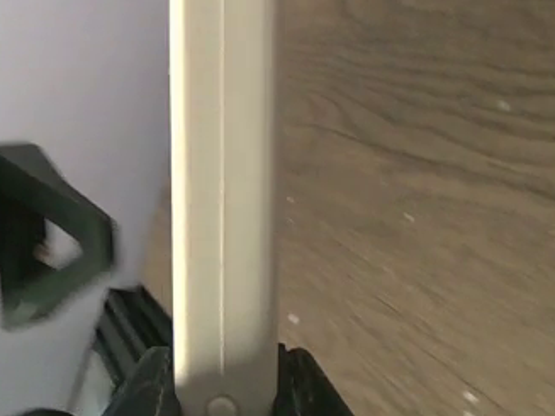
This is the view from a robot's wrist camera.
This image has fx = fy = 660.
Please determine how far apart point (160,408) and point (532,265) are. [inches] Roughly is fine. Just the number. Answer: 9
Calculate the distance from point (43,143) to point (413,19). [inches] Roughly is fine. Just the number. Answer: 16
Which of point (160,408) and point (426,231) is the camera farther from? Answer: point (426,231)
Say which is more distant from the camera: point (413,19) or point (532,265). Answer: point (413,19)
I need the actual distance from point (226,89) to point (454,153), not the on-screen one. [inches] Roughly is fine. Just the number. Answer: 11
Where along the depth axis is point (454,153), counting from the camera, in inches? Roughly is fine. Just the number. Answer: 13
How far does point (226,89) lie from the point of view of this shot, in inches? Roughly is fine. Just the number. Answer: 3
